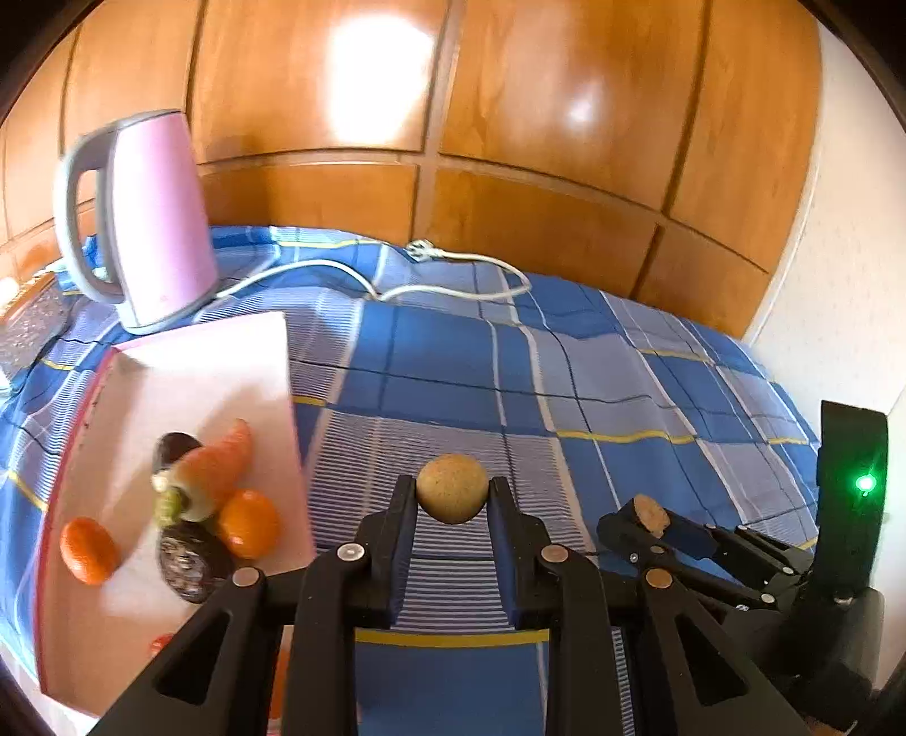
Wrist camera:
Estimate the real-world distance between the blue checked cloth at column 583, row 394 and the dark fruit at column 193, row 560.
0.33 m
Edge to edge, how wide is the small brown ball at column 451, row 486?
0.02 m
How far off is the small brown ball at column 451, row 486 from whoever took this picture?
0.11 m
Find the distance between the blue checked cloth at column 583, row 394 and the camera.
0.32 m
